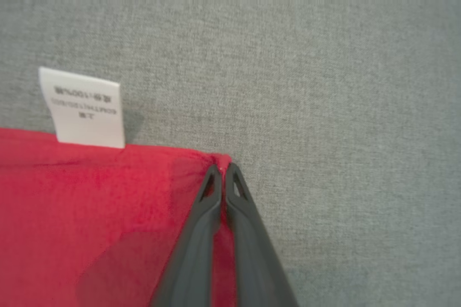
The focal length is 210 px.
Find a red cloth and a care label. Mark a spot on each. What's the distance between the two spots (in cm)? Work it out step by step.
Red cloth: at (64, 213), depth ≈ 8.7 cm
Care label: at (81, 96), depth ≈ 7.0 cm
Gap in the image plane ≈ 4.8 cm
Depth gap = 8.7 - 7.0 = 1.7 cm
Total distance = √(gap in the image plane² + depth gap²) = √(4.8² + 1.7²) = 5.1 cm
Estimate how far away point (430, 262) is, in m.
0.121
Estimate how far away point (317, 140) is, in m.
0.114
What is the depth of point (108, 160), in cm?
9.1
